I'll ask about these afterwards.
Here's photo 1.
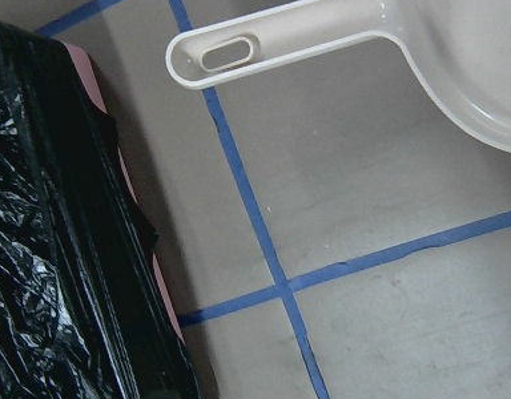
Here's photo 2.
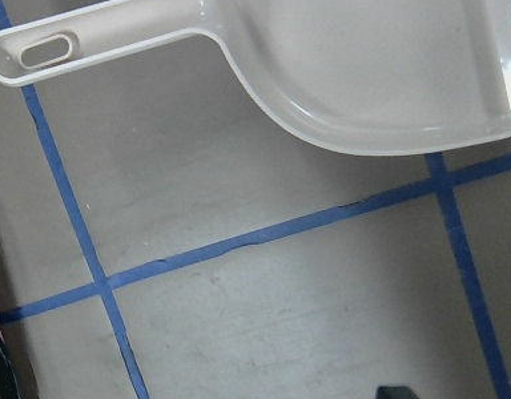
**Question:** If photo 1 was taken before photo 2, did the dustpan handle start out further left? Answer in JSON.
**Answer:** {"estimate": "no"}

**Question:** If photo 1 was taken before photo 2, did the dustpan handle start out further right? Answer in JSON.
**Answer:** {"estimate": "yes"}

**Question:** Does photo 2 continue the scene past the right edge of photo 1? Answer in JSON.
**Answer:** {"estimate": "yes"}

